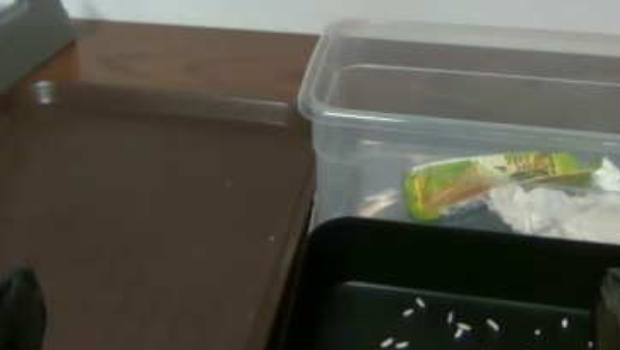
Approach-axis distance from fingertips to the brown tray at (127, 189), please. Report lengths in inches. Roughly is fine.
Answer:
10
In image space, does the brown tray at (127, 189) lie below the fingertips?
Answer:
no
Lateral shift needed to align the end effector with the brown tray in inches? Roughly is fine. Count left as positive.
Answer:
5
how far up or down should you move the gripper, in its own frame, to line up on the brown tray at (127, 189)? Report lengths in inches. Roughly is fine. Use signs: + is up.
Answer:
-6
